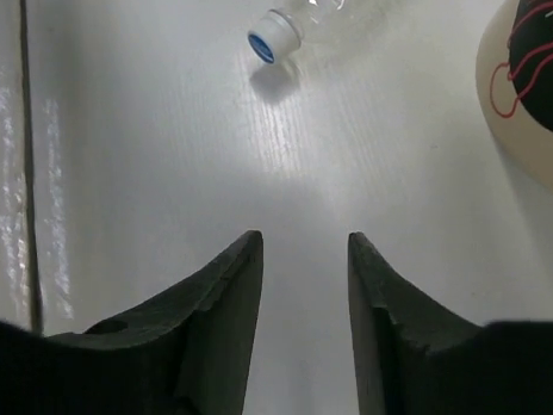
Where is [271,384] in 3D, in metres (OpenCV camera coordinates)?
(-0.003, 0.109, 0.296)

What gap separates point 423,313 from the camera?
0.083 metres

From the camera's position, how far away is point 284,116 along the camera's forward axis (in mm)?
339

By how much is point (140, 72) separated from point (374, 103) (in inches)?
6.86

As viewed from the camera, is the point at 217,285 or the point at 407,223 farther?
the point at 407,223

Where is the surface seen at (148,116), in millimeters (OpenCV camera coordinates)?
(-90, -65, 339)

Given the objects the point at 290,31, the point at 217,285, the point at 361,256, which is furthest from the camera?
the point at 290,31

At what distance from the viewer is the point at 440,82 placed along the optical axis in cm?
34.6

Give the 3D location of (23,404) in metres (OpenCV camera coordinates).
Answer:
(-0.021, 0.017, 0.042)

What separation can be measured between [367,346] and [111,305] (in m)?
0.247

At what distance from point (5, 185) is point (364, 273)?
295 mm

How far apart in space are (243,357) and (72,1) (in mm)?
342

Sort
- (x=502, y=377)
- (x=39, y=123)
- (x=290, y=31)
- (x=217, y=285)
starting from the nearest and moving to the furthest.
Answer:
(x=502, y=377) < (x=217, y=285) < (x=290, y=31) < (x=39, y=123)

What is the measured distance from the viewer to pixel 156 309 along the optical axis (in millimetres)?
89

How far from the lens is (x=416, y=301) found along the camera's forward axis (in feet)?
0.295

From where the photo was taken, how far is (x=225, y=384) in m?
0.104

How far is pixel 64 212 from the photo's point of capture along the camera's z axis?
1.059ft

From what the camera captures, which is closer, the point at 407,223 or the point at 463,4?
the point at 407,223

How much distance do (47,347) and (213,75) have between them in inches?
12.71

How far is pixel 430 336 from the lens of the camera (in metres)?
0.069

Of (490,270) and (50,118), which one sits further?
(50,118)

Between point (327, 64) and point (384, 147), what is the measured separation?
0.078 metres

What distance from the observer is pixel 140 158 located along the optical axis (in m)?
0.332
